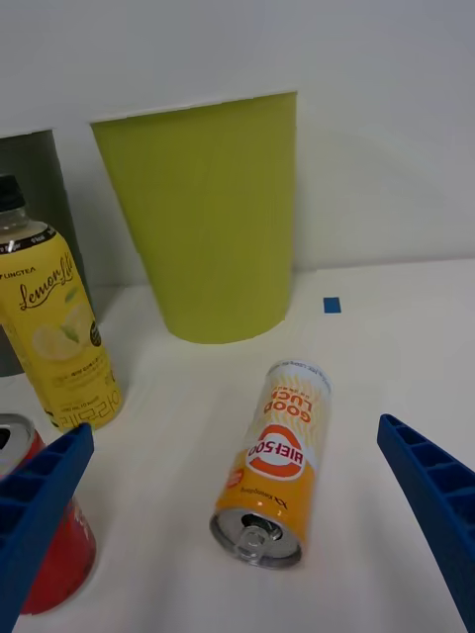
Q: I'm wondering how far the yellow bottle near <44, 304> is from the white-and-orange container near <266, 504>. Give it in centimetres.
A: That's roughly 19.5 cm.
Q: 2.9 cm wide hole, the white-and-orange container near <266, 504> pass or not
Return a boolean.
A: false
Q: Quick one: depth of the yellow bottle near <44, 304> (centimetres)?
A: Maybe 26.8 cm.
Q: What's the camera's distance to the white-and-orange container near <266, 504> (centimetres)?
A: About 19.6 cm from the camera.
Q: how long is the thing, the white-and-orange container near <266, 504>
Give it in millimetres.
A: It's 134 mm long.
